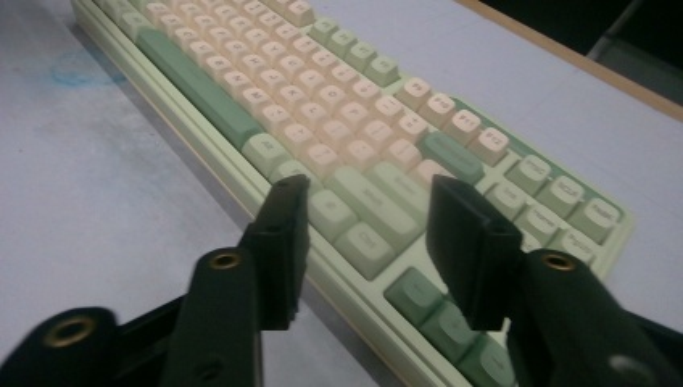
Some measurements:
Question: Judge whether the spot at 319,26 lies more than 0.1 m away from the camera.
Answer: yes

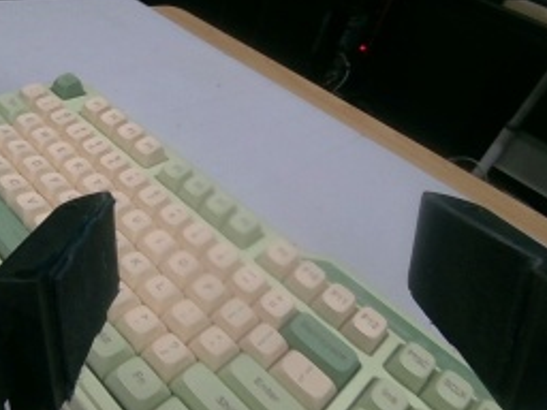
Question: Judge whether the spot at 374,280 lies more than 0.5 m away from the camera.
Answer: no

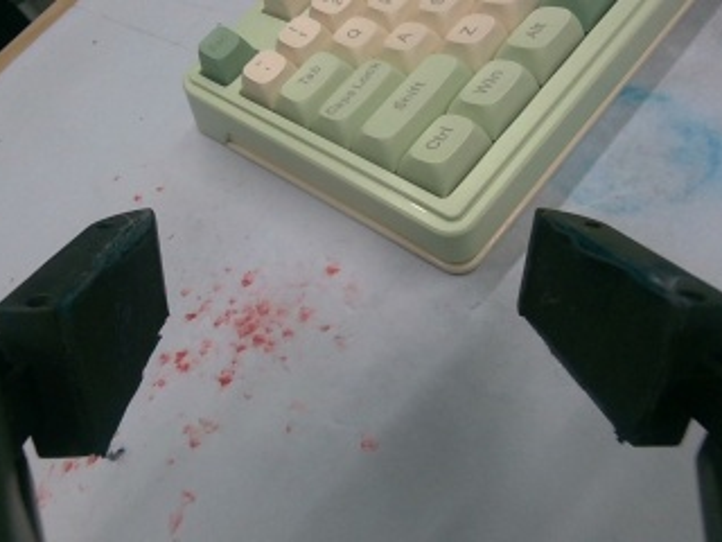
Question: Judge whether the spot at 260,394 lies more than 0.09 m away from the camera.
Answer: yes

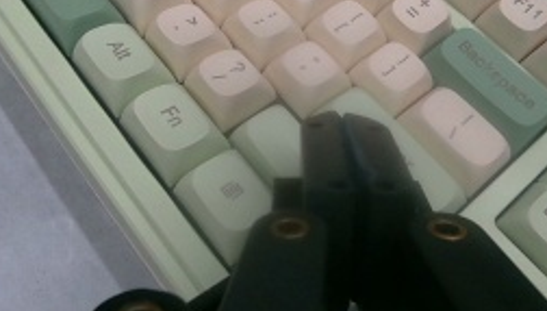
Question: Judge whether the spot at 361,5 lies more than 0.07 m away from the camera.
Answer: yes

